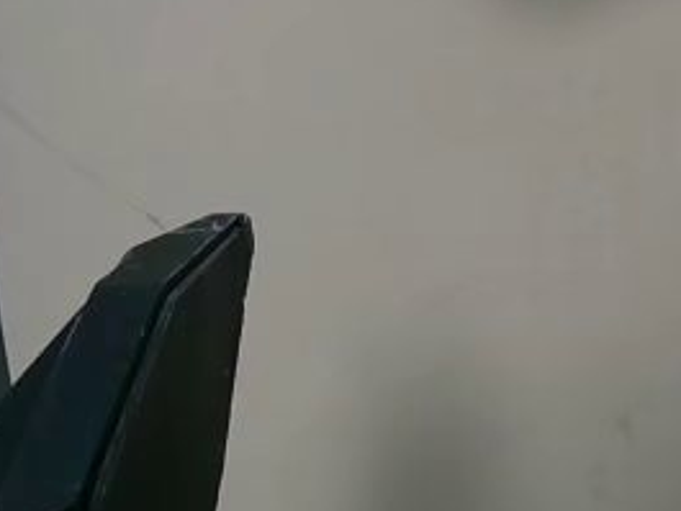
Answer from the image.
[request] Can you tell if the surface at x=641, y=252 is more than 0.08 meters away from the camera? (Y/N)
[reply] Y
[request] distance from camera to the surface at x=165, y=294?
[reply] 0.101 meters
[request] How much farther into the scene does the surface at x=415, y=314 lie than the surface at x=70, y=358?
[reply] 0.095 meters
